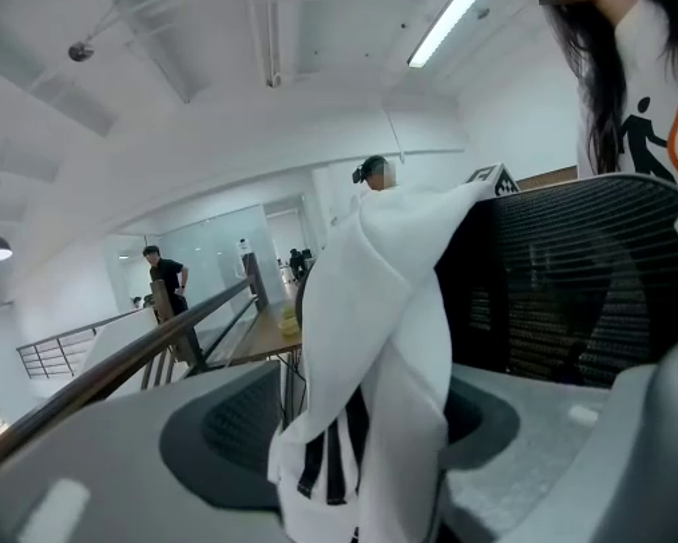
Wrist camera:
Is the spot at pixel 203,272 more in the foreground than the spot at pixel 407,155? (Y/N) N.
How much is the distance from the spot at pixel 428,110 to the spot at pixel 165,359? 5.09 m.
Say which is more distant from the camera: the spot at pixel 165,359 or the spot at pixel 423,119. The spot at pixel 423,119.
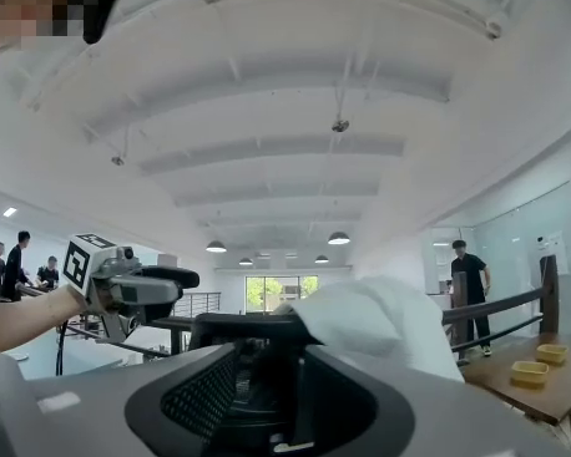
Is the spot at pixel 436,147 more in the foreground than the spot at pixel 117,163? (Y/N) N.
How much is the distance from the spot at pixel 353,123 to the spot at pixel 117,163? 3.57 m.
Say which is more distant from the camera: the spot at pixel 200,228 or the spot at pixel 353,123. The spot at pixel 200,228.
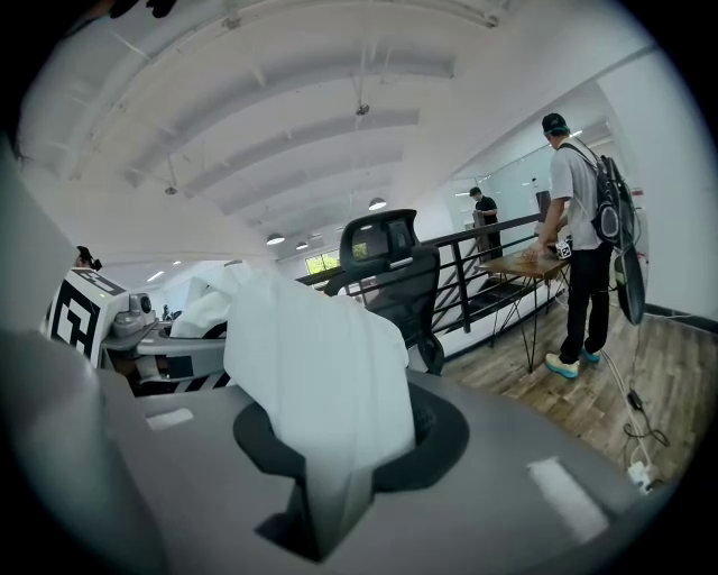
Is the spot at pixel 493,383 more in the foreground than the spot at pixel 447,182? (Y/N) Y.
How much is the distance from the spot at pixel 493,383 to the spot at pixel 443,217? 4.09 m.
Say which is more distant from the camera: the spot at pixel 425,280 or the spot at pixel 443,217. The spot at pixel 443,217.
